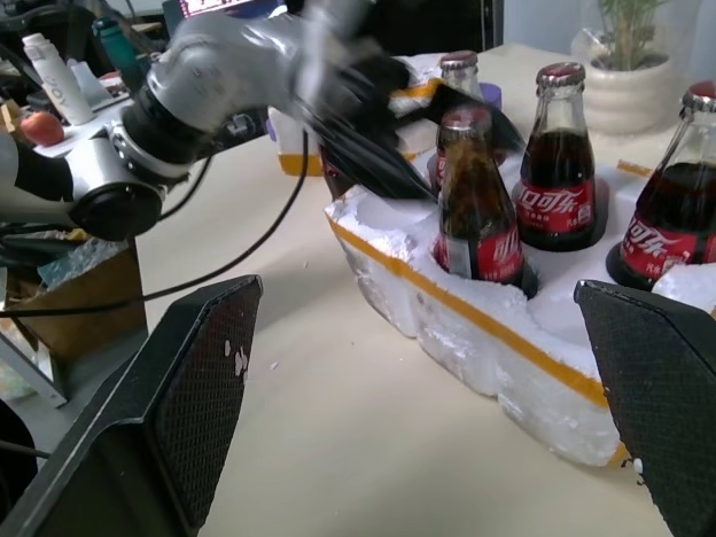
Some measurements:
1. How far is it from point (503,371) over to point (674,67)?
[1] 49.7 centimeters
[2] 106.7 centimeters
1
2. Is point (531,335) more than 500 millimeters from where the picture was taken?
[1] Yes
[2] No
2
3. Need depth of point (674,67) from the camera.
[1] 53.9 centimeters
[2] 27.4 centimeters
1
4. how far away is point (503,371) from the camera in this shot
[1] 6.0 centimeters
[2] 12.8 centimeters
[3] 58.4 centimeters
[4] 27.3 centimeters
4
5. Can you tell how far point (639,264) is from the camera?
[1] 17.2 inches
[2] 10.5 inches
2
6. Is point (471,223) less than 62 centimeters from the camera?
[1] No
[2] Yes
2
